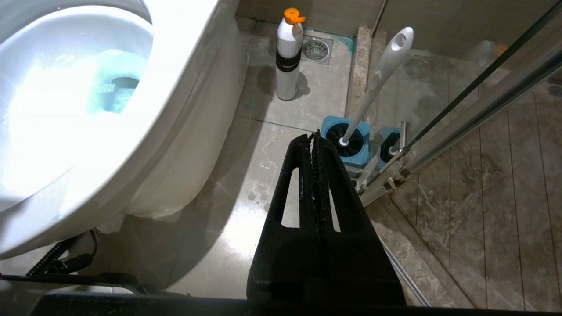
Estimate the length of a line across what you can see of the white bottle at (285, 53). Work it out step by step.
Actual span ≈ 5.4 cm
Edge pixels: (276, 52), (299, 55)
Span in pixels = √((299 - 276)² + (55 - 52)²) = 23 px
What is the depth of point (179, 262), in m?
0.636
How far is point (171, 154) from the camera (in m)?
0.480
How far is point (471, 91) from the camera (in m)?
0.264
